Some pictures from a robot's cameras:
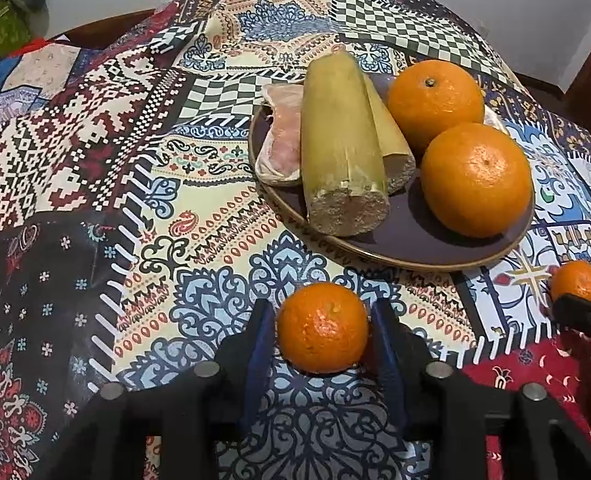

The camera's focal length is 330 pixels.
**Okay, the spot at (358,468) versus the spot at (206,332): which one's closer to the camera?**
The spot at (358,468).

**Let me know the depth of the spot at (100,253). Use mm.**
138 mm.

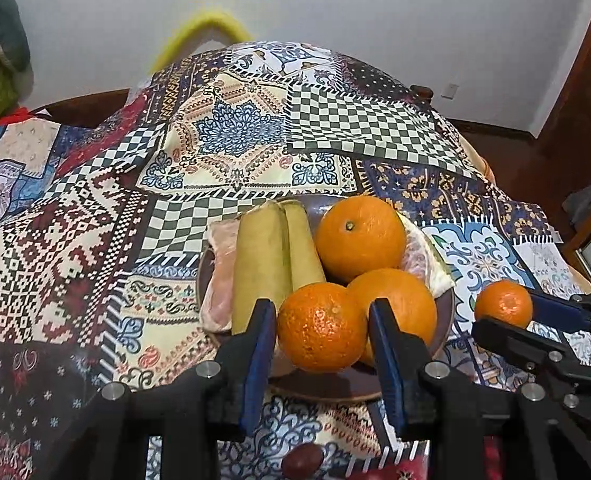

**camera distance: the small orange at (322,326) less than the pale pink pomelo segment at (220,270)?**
Yes.

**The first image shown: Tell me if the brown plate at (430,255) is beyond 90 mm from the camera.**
Yes.

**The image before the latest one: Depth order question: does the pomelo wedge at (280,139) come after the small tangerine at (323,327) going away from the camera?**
Yes.

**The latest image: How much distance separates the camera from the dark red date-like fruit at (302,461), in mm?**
147 mm.

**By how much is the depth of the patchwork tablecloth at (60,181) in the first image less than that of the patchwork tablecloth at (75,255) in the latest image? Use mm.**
67 mm.

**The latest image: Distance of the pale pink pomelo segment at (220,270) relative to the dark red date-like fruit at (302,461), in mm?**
135 mm.

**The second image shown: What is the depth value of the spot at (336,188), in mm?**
353 mm.

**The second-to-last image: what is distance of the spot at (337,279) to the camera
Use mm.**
151 mm.

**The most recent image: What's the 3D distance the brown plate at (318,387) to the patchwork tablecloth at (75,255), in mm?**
207 mm.

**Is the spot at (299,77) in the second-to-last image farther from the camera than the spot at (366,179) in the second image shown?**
No.

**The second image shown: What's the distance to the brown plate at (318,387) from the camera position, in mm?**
179 mm.

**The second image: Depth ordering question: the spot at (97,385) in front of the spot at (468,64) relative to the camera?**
Yes.

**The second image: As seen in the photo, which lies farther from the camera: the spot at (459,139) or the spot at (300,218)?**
The spot at (459,139).

